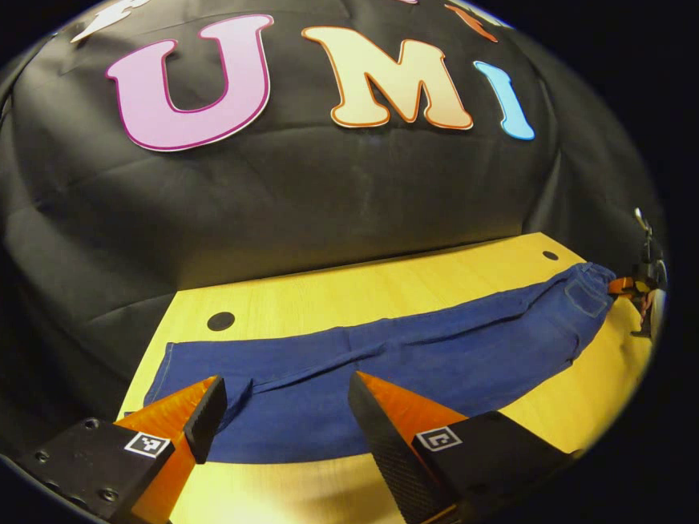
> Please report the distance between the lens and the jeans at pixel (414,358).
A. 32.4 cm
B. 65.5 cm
A. 32.4 cm
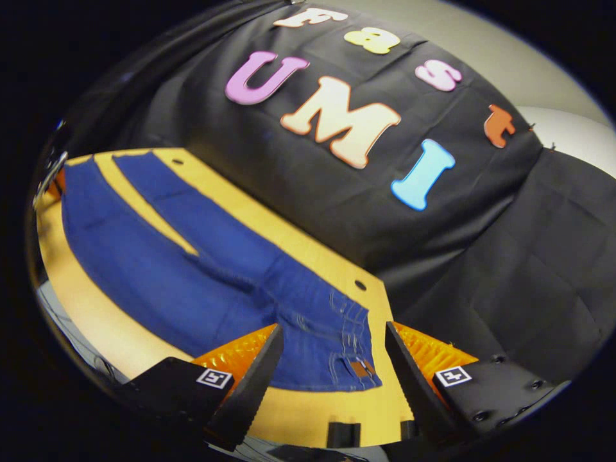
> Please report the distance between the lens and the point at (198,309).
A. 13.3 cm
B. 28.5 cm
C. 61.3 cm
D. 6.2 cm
B. 28.5 cm
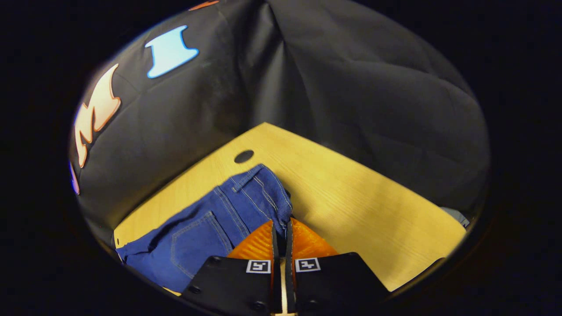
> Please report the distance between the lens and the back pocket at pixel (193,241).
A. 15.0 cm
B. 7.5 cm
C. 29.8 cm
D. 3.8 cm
A. 15.0 cm
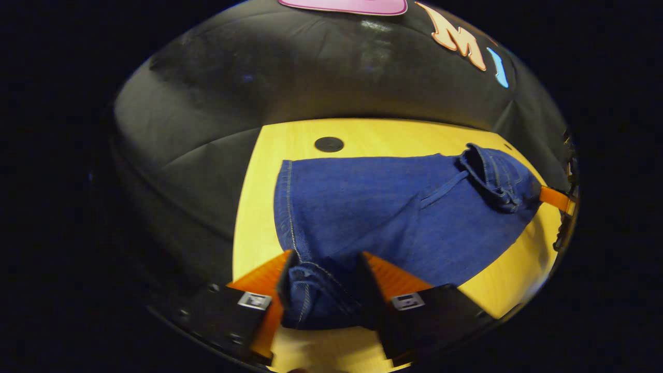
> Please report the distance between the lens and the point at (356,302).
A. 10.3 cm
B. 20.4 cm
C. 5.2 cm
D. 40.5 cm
A. 10.3 cm
